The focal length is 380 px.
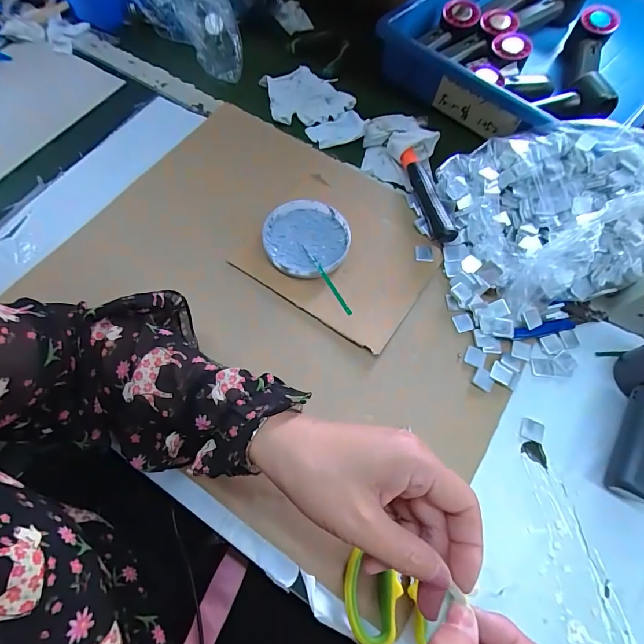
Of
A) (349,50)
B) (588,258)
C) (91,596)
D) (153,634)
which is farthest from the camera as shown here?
(349,50)

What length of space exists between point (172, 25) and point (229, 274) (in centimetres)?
51.9

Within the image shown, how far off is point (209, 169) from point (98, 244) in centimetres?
28.4

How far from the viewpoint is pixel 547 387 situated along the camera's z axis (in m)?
0.409

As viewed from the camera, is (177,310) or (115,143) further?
(115,143)

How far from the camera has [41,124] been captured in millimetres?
537

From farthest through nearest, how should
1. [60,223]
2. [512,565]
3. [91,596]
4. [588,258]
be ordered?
1. [60,223]
2. [588,258]
3. [512,565]
4. [91,596]

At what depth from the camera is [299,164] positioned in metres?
0.570

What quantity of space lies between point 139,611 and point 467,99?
70.8 cm

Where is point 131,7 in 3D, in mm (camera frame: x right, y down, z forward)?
(-320, -527, 629)

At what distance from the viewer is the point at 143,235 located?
2.255 ft

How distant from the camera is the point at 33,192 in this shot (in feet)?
1.535

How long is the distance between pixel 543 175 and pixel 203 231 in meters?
0.531

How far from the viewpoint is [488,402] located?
395 mm

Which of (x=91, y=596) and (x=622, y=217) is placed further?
(x=622, y=217)

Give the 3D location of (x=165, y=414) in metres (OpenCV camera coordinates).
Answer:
(-0.111, 0.066, 0.261)

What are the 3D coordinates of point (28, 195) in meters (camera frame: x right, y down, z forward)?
(-0.374, -0.160, 0.466)

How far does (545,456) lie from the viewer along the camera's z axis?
0.378m

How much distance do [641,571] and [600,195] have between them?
1.284ft

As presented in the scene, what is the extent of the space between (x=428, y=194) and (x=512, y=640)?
42.2 cm

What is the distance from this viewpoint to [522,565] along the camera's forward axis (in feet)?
1.105

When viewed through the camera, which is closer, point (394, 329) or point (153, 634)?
point (153, 634)

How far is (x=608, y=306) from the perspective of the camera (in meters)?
0.456
